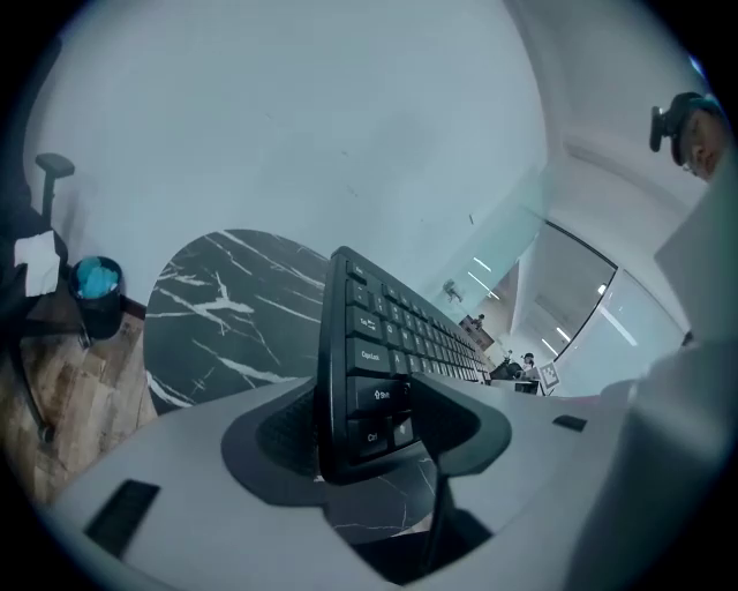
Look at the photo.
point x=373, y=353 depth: 10.8 cm
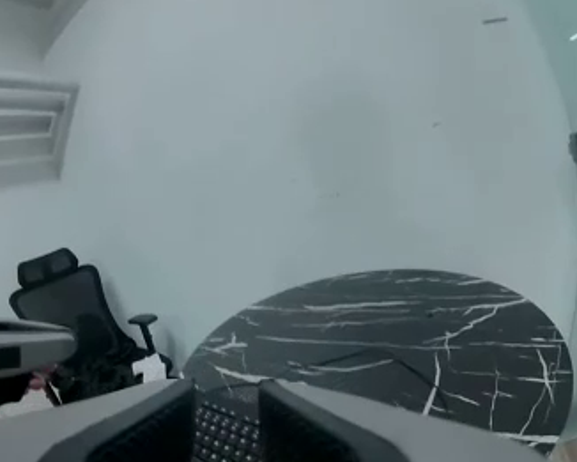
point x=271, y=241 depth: 99.2 cm
